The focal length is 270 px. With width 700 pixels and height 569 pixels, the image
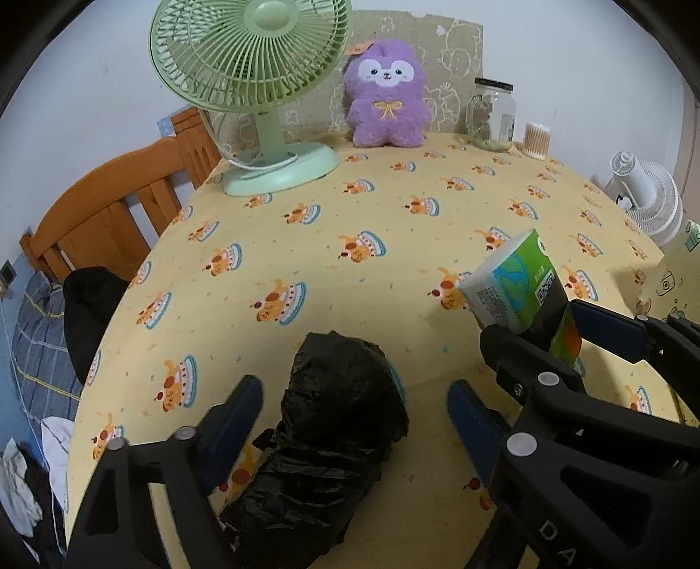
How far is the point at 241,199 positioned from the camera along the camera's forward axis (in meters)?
0.297

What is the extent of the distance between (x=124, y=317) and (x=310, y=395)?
0.704 ft

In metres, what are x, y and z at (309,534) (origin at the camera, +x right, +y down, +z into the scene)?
(-0.014, 0.074, 0.063)

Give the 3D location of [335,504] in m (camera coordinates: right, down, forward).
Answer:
(-0.006, 0.067, 0.073)

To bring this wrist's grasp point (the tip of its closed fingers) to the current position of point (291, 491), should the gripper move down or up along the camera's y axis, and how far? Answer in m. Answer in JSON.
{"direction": "down", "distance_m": 0.027}

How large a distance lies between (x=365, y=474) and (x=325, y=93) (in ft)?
1.820

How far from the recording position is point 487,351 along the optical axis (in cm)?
10.3

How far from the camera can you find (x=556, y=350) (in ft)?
0.318

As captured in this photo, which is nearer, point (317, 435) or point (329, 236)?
point (317, 435)

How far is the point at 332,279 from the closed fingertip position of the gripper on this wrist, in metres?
0.077

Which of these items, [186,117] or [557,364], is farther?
[186,117]

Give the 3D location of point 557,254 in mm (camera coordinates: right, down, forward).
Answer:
(182, -47, 187)

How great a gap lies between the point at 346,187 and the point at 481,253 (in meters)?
0.170

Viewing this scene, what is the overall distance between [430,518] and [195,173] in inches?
24.54

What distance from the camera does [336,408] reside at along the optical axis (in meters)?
0.089

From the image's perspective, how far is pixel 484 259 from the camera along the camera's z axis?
0.612 feet

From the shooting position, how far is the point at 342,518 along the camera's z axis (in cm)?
7.2

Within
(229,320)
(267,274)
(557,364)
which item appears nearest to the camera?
(557,364)

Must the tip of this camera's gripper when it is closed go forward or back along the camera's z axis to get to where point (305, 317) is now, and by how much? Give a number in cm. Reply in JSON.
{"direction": "forward", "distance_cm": 3.4}

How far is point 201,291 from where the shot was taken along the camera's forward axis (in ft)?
0.620

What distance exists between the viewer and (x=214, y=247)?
0.229 m

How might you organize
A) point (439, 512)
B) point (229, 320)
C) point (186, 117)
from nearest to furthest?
point (439, 512) → point (229, 320) → point (186, 117)

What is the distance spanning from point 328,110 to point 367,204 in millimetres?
327

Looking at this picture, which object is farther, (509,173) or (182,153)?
(182,153)

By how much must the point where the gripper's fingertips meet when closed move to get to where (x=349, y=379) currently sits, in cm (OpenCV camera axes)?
(-0.1, -1.0, -4.0)

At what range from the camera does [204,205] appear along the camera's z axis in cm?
30.4

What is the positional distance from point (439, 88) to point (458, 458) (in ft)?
1.932
